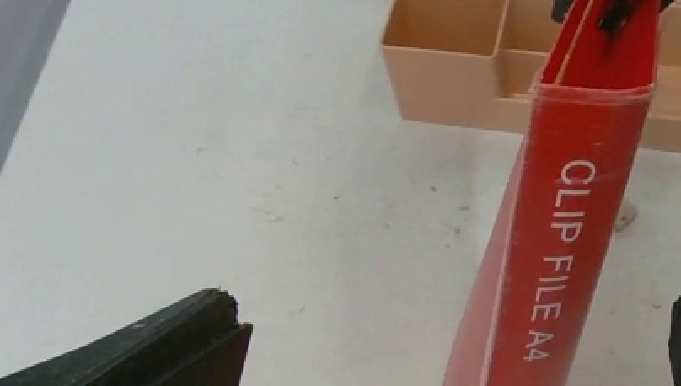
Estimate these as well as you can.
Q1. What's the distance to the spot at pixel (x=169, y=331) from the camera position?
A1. 0.122 metres

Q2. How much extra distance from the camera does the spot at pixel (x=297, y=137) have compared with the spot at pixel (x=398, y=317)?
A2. 0.100 metres

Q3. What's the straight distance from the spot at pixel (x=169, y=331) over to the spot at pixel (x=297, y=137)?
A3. 0.491 metres

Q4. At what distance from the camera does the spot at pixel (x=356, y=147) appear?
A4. 0.590 metres

